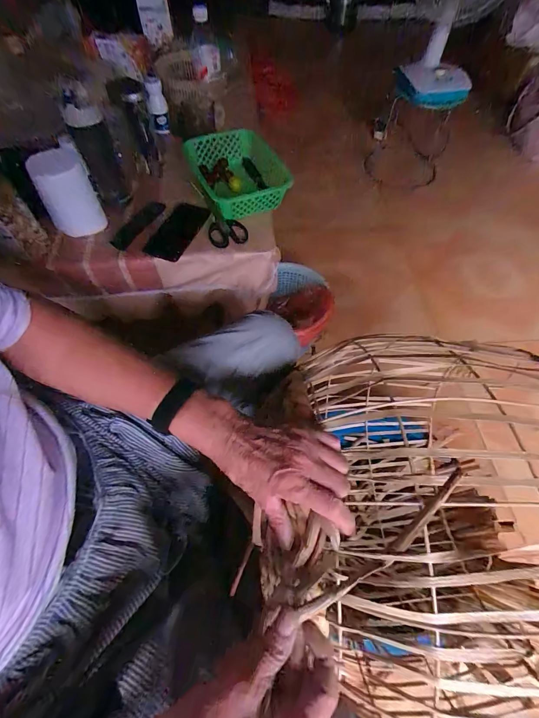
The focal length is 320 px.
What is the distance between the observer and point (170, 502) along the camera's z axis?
46.1cm

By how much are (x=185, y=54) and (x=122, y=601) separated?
1.215 m

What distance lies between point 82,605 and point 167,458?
0.587 ft

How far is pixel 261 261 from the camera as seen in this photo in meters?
0.651

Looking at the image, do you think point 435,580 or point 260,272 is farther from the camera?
point 260,272

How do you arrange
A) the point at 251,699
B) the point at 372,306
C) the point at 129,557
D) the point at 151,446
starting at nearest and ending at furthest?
the point at 251,699 → the point at 129,557 → the point at 151,446 → the point at 372,306

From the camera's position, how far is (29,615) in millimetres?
265

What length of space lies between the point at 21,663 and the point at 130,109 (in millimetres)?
898

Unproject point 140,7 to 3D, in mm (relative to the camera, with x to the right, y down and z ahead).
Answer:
(-387, -1057, 964)

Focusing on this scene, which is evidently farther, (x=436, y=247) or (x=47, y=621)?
(x=436, y=247)

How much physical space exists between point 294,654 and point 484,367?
1.333 ft

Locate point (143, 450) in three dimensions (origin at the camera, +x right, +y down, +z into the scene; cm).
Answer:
(-17.3, 12.6, 44.2)

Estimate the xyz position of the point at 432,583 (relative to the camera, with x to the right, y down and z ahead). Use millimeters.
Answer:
(139, 191, 273)

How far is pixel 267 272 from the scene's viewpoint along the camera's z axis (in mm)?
677

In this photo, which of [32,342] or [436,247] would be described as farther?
[436,247]

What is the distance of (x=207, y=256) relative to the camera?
0.649m

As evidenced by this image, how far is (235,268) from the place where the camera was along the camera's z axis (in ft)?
2.189

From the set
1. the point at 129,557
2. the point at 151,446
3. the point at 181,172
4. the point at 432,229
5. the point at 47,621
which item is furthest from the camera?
the point at 432,229

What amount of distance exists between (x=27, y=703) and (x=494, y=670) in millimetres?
611

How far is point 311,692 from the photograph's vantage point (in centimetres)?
24.9

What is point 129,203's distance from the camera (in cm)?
67.9

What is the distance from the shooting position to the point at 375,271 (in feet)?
4.911

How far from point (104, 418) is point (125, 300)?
14.44 inches
